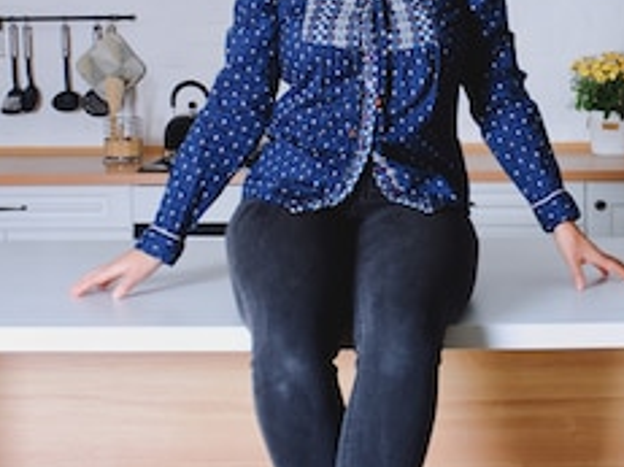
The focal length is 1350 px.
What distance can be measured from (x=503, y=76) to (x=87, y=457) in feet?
2.68

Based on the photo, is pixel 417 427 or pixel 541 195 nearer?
pixel 417 427

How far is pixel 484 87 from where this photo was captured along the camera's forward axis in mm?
1987

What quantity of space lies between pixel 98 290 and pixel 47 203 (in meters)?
1.92

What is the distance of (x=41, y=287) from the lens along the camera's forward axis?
196cm

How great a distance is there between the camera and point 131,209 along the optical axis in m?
3.75

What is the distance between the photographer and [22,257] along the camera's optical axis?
218 centimetres

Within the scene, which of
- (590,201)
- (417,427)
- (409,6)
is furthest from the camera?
(590,201)

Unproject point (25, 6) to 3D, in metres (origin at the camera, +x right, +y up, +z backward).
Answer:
(-0.85, 0.69, -4.22)

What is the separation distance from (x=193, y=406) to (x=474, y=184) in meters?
1.74

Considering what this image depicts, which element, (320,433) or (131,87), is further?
(131,87)

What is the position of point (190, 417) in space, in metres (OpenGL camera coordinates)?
(-0.17, -0.26, -1.98)

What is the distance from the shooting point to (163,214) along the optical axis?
6.36ft

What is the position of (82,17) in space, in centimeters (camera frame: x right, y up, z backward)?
(-68, 66, -420)

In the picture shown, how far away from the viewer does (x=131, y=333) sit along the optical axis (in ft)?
5.59

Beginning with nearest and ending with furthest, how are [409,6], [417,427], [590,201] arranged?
[417,427] → [409,6] → [590,201]

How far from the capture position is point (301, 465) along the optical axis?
64.4 inches

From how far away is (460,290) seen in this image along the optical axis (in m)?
1.71

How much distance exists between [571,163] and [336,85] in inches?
75.5

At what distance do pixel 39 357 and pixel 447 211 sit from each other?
623 millimetres

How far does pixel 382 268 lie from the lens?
1698 millimetres

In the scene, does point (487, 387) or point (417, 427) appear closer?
point (417, 427)

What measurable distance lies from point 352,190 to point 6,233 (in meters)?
2.11
